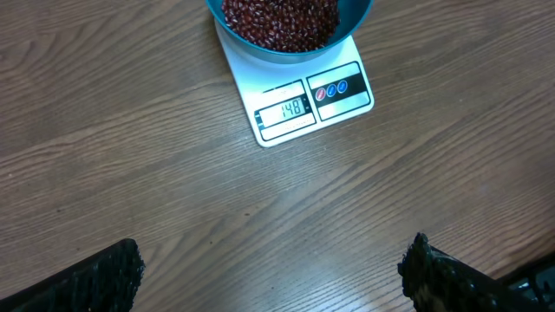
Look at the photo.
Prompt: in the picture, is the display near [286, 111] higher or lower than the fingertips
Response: Higher

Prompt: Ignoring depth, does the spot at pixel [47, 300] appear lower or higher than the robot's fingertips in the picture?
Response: Lower

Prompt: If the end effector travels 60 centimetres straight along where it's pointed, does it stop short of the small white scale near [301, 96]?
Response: Nope

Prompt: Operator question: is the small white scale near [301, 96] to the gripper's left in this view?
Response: Nope

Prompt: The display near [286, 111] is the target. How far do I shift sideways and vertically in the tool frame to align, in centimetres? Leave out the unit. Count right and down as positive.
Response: (1.0, 2.7)

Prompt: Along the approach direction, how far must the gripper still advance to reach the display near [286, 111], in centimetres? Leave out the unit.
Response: 25.3

